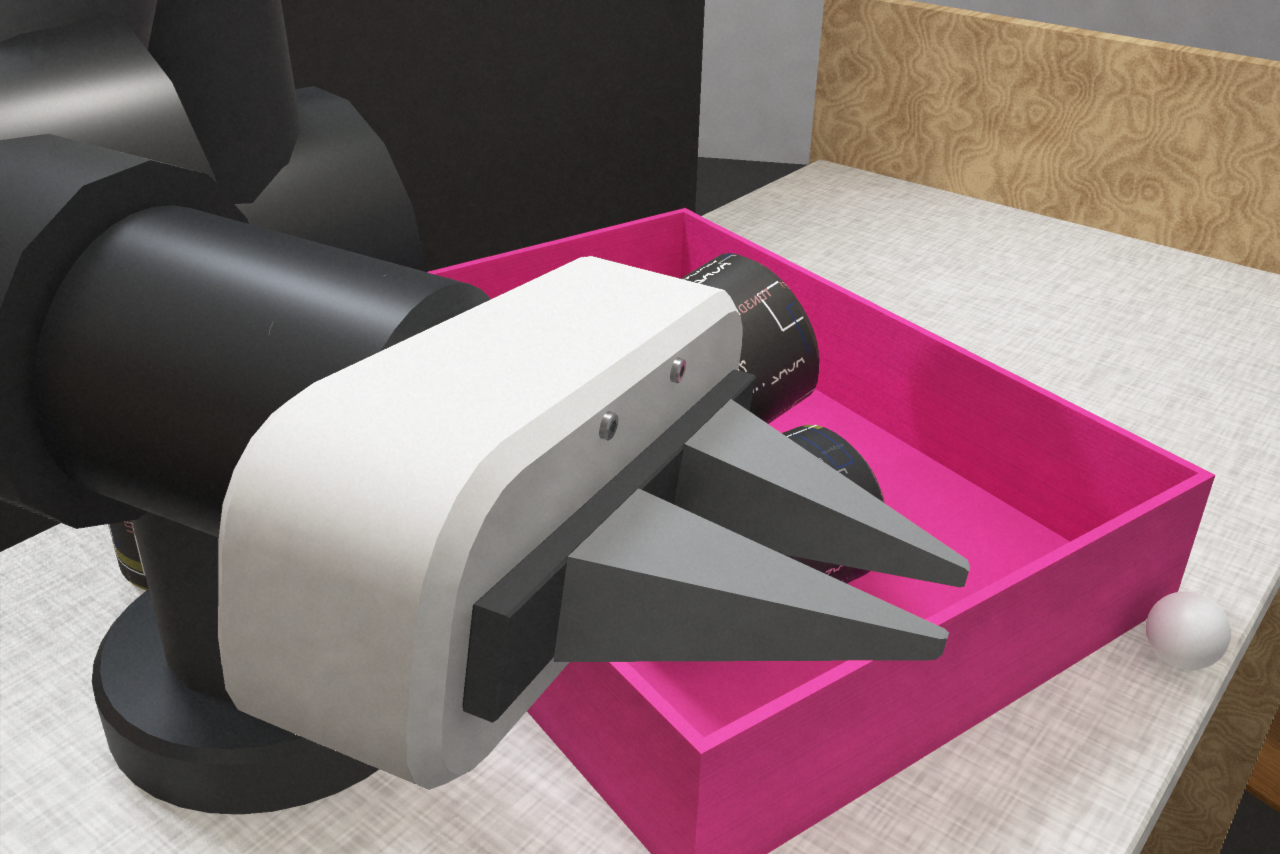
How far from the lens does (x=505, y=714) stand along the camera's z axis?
19.9 centimetres

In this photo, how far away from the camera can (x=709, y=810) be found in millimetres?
418

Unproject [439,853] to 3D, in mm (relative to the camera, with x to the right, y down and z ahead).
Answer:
(-76, 161, 454)

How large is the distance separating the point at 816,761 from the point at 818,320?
13.79 inches

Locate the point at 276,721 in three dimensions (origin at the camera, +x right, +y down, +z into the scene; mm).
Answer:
(-56, 46, 187)

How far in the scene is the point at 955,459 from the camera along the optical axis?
0.677m

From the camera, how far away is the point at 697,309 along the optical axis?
24.9 cm

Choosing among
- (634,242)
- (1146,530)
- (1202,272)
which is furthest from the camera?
(1202,272)

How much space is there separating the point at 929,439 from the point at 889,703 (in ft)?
0.847

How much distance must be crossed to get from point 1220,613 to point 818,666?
17.9cm

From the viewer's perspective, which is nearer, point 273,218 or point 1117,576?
point 273,218

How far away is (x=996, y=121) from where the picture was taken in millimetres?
1028

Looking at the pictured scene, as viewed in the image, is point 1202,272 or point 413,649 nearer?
point 413,649

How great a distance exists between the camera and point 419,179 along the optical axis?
3.155 feet

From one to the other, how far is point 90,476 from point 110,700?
26.7cm

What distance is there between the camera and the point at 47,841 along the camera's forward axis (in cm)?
45.5

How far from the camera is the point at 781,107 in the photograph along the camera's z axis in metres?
3.642
